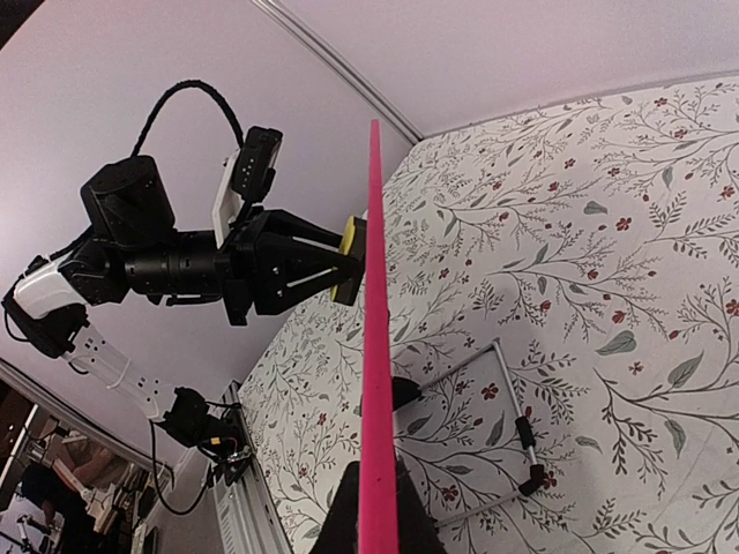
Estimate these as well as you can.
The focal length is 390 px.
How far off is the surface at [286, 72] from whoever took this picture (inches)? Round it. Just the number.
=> 32
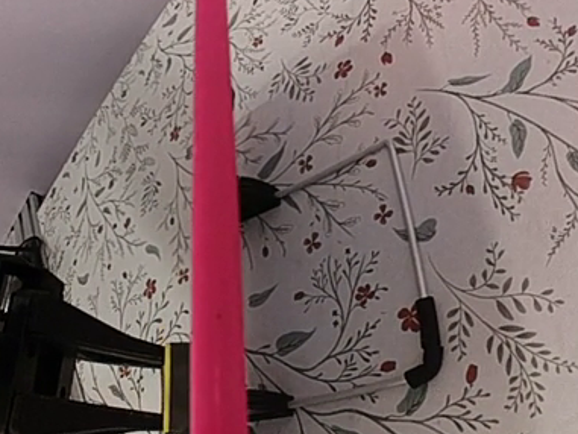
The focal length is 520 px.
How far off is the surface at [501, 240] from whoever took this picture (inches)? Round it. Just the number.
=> 10
